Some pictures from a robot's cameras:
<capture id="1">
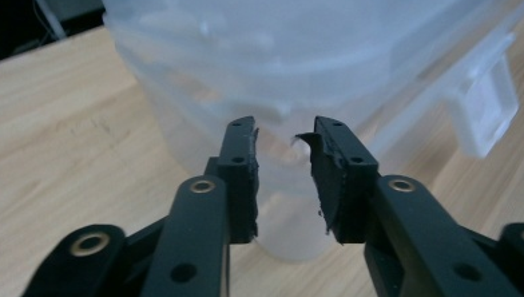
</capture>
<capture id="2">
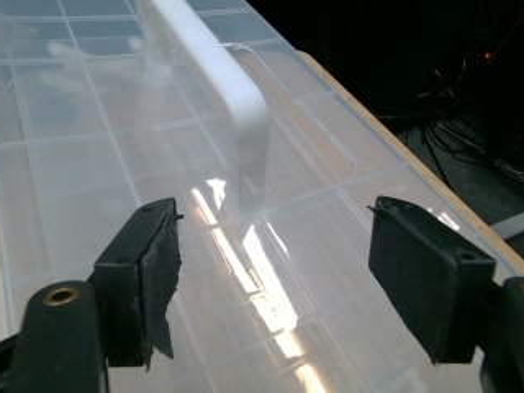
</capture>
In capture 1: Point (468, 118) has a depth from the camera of 172 mm.
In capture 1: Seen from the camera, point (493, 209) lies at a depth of 213 mm.
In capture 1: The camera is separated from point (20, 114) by 303 mm.
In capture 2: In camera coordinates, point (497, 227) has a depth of 1376 mm.
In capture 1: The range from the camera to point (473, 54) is 166 mm.
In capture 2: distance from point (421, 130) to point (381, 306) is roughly 1614 mm
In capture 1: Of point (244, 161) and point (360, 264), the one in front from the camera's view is point (244, 161).
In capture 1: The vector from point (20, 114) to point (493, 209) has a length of 443 mm.
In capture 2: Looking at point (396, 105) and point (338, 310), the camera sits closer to point (338, 310).
